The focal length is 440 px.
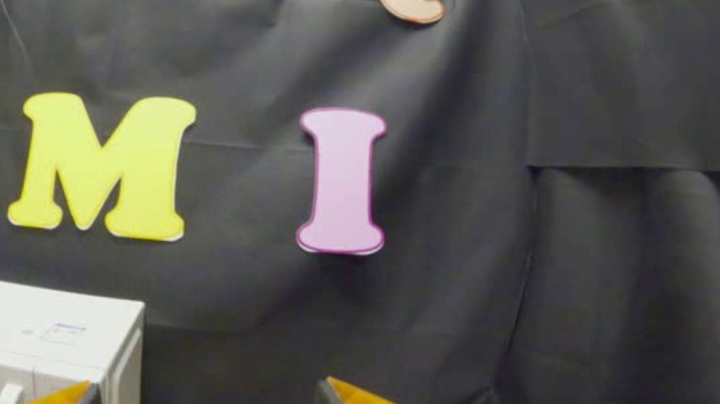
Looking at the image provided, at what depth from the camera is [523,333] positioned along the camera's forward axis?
2.923 feet

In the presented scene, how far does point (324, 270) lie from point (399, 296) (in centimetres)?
17.5

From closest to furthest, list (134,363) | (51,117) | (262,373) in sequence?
(134,363) < (51,117) < (262,373)

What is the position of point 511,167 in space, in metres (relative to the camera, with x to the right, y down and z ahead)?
(0.358, -0.088, 0.944)

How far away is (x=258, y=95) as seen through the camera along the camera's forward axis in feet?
2.708

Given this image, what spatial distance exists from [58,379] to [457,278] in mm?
776

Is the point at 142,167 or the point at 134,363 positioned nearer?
the point at 134,363

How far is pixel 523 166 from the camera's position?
0.951 metres

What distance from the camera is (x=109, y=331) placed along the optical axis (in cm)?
47.8

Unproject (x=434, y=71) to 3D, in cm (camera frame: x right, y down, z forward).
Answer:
(18.2, -31.6, 89.9)

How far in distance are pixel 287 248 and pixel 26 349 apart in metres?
0.528

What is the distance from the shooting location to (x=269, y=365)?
0.807 m

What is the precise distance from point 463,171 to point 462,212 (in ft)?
0.312

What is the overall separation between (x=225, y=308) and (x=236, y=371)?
159 mm

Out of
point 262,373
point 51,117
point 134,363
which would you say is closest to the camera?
point 134,363

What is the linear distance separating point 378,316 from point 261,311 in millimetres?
243

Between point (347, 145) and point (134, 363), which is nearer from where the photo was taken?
point (134, 363)

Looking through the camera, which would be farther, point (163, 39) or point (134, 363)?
point (163, 39)

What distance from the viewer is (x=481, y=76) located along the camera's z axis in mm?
945

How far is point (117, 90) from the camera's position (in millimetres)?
740

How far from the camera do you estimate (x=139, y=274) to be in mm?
735

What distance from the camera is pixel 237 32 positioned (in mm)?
822

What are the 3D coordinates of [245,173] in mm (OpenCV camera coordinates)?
(-219, -64, 806)
